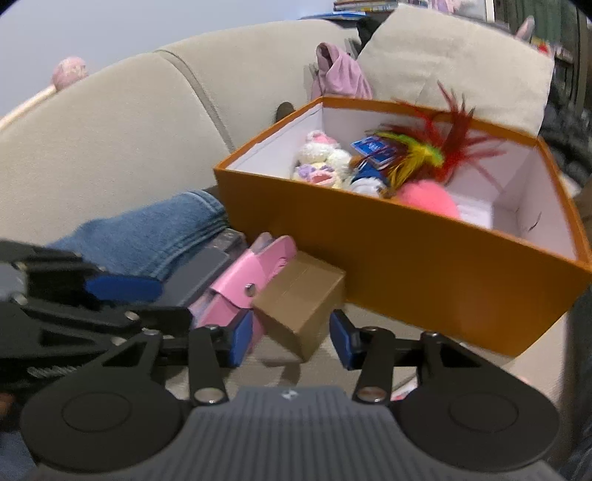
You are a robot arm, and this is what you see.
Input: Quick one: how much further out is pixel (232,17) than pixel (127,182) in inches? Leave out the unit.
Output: 10.0
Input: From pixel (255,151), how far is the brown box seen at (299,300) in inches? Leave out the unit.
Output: 6.0
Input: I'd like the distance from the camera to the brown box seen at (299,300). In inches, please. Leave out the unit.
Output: 7.3
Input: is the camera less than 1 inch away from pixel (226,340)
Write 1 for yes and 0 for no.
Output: 0
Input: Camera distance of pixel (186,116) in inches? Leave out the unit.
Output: 13.9
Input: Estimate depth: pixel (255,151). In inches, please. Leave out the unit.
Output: 10.0
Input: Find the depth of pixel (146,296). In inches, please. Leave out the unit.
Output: 7.2
